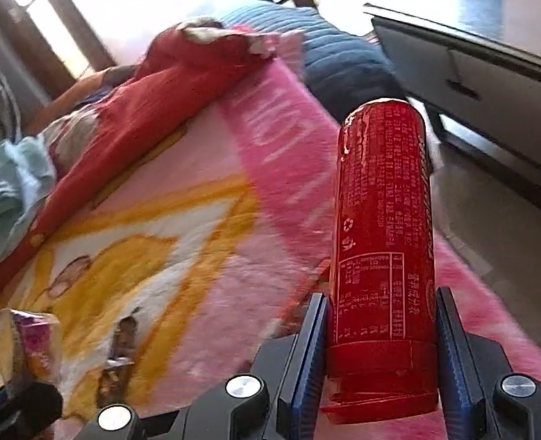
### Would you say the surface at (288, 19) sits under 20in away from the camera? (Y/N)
N

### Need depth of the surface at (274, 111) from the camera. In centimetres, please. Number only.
41.8

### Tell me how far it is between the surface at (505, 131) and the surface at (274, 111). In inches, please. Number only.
20.4

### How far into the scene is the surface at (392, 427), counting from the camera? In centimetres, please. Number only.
16.9

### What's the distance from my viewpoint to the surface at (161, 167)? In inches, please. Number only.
19.0

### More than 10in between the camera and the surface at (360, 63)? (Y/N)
Y

